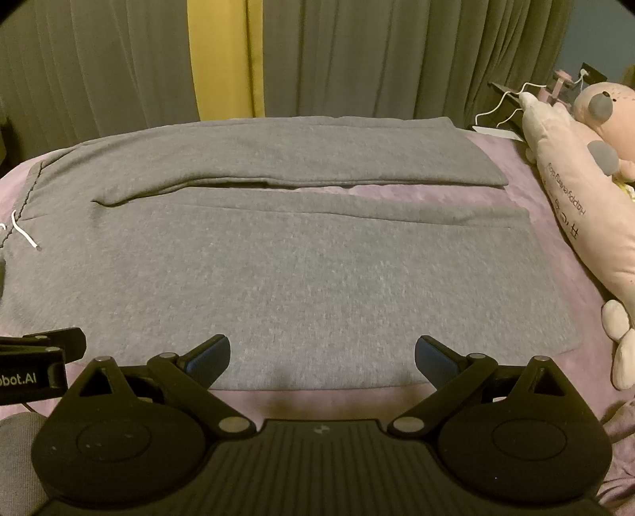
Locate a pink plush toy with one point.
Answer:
(575, 206)

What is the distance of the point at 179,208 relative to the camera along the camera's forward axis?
1.250 ft

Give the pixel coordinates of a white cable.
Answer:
(499, 109)

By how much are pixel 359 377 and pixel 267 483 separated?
25.2 centimetres

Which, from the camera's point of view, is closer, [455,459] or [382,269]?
[455,459]

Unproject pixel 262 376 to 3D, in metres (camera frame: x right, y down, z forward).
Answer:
(-0.059, 0.104, 0.273)

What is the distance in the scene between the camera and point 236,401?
0.256 metres

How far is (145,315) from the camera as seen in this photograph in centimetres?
29.2

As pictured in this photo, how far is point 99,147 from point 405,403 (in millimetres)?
705

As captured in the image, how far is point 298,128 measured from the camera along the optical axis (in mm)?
552

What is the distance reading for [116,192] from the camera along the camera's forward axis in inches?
14.81

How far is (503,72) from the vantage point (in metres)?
1.008

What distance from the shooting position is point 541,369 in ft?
0.241

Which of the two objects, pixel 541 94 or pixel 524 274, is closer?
pixel 524 274

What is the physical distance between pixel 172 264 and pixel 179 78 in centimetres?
109.9

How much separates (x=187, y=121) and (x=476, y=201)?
121.9 centimetres

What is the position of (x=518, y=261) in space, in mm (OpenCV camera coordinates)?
(297, -12, 379)

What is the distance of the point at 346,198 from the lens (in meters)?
0.421

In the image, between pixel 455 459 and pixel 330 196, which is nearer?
pixel 455 459
